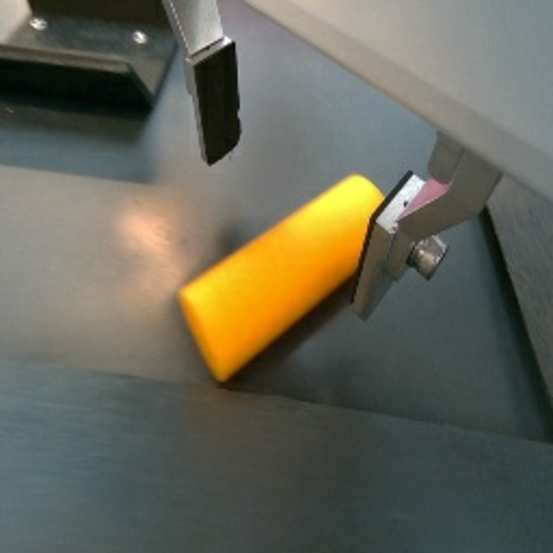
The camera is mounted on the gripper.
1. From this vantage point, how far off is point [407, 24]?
6.0 centimetres.
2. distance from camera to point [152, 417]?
10.4 centimetres.
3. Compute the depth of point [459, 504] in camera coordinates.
8.8 centimetres.
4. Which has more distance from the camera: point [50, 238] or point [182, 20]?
Point [50, 238].
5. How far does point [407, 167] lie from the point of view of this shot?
21.0 centimetres.
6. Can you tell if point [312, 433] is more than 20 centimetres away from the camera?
No.
